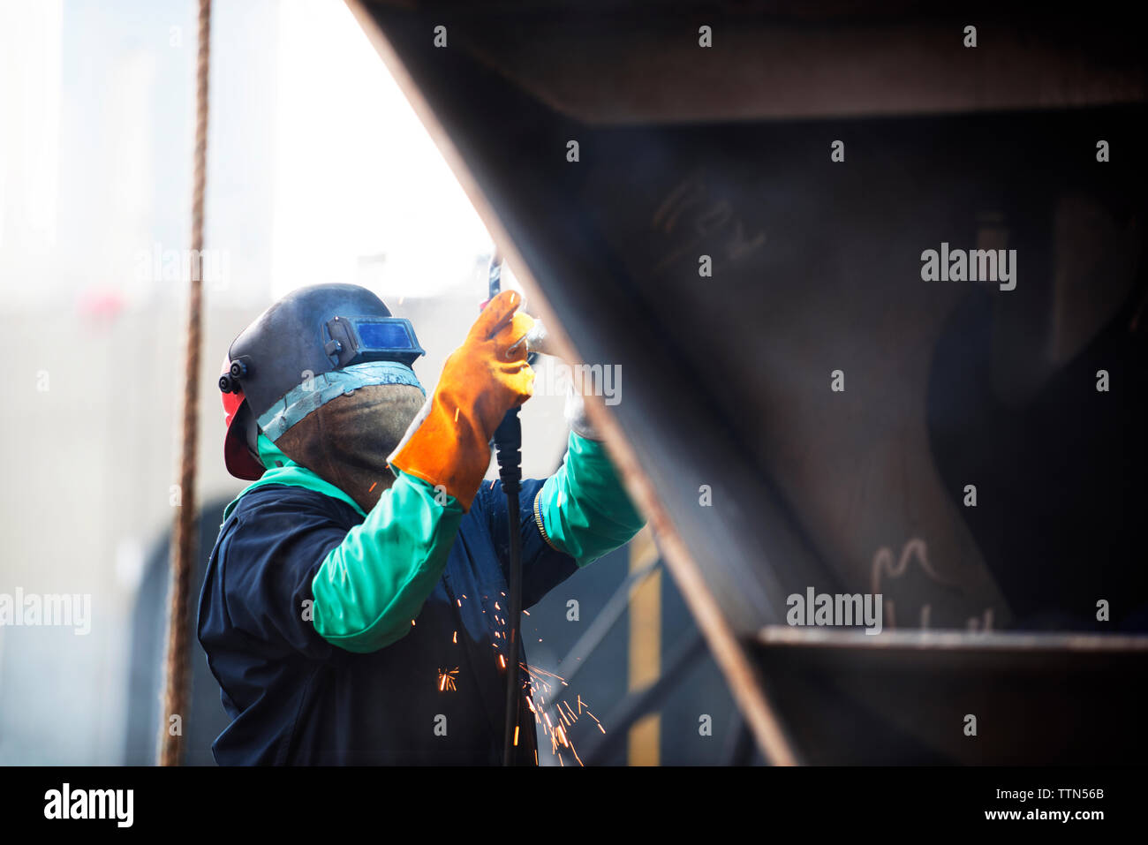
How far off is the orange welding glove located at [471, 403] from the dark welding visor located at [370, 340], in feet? 0.8 feet
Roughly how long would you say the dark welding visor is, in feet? 0.4 feet
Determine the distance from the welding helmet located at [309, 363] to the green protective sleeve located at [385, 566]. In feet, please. 1.2 feet
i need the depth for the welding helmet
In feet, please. 5.4 feet
